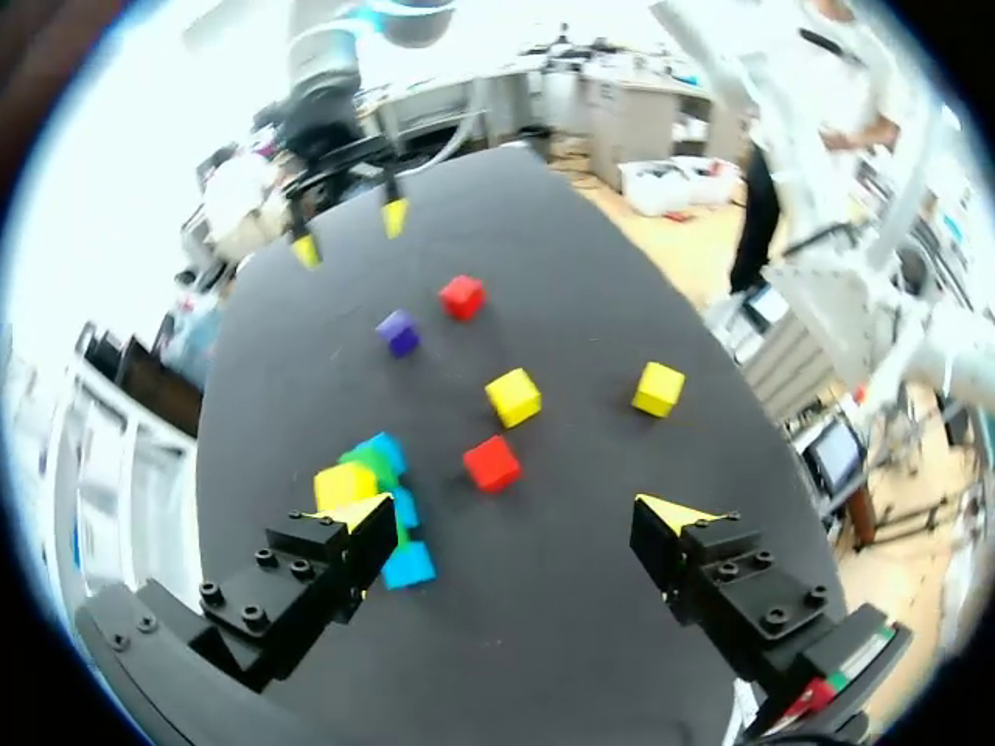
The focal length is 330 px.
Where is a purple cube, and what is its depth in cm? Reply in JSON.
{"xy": [395, 327], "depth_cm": 31.7}
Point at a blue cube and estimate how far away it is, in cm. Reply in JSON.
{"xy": [409, 566], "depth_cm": 20.4}
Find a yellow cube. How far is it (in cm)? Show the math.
Location: (513, 392)
Edges: (503, 376), (526, 417)
Size in pixels = sqrt((526 - 503)^2 + (417 - 376)^2) = 47 px
Real size: about 3.9 cm
Distance from the camera = focal length * real size / size in pixels = 330 * 3.9 / 47 = 27.4 cm
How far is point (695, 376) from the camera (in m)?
0.281
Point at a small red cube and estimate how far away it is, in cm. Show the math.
Location: (492, 465)
Edges: (473, 477), (512, 454)
Size in pixels = sqrt((512 - 473)^2 + (477 - 454)^2) = 45 px
Real size: about 3.4 cm
Distance from the camera = focal length * real size / size in pixels = 330 * 3.4 / 45 = 24.9 cm
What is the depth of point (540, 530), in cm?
23.8
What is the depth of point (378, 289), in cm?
39.7
